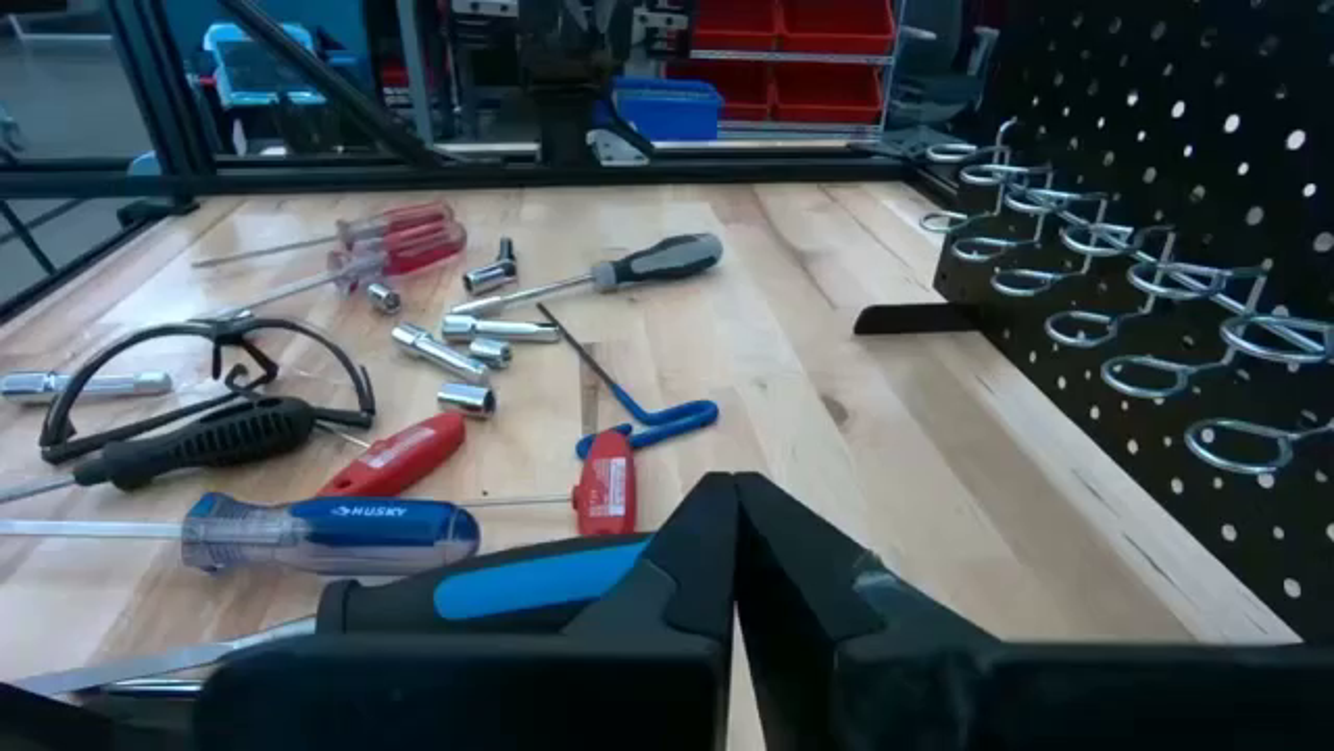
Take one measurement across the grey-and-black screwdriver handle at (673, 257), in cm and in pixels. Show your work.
Actual size ≈ 9.7 cm
Edge pixels: (592, 278), (721, 246)
Size in pixels = √((721 - 592)² + (278 - 246)²) = 133 px
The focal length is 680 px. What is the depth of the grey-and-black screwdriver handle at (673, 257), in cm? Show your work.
Distance = focal length · actual size / size in pixels = 680 · 9.7 / 133 = 49.6 cm
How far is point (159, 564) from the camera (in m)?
0.26
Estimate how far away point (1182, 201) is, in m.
0.26
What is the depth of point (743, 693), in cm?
22.4
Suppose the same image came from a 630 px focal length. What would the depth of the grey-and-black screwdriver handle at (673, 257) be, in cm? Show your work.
Distance = focal length · actual size / size in pixels = 630 · 9.7 / 133 = 45.9 cm
